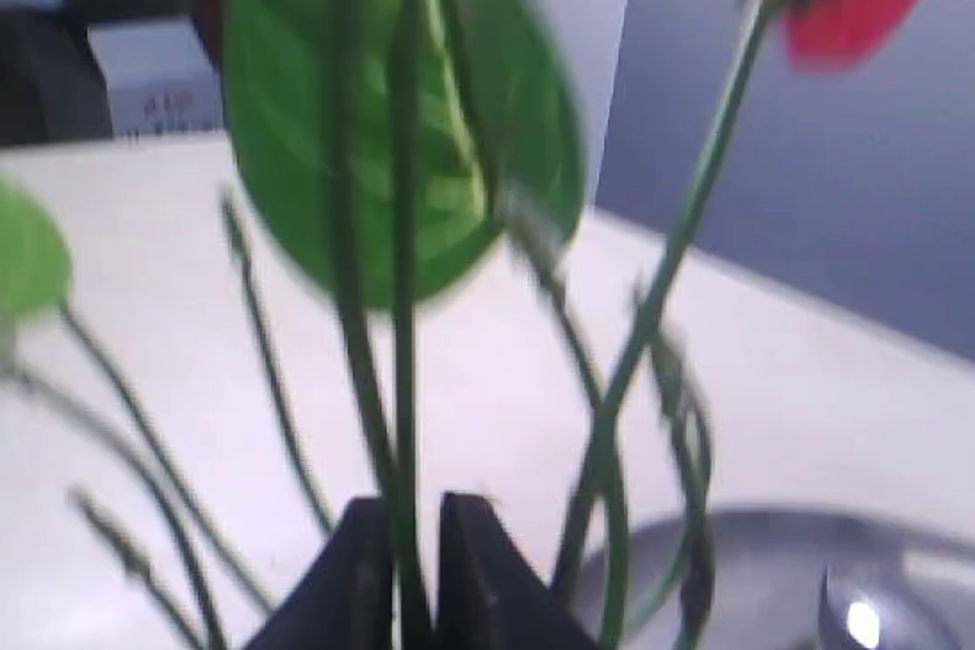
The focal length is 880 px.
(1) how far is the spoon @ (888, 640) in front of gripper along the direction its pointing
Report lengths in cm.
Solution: 14.9
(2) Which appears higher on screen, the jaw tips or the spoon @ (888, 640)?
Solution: The jaw tips.
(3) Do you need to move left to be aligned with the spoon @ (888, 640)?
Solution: No.
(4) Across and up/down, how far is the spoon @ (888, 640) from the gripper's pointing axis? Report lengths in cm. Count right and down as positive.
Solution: 16.5, 13.9
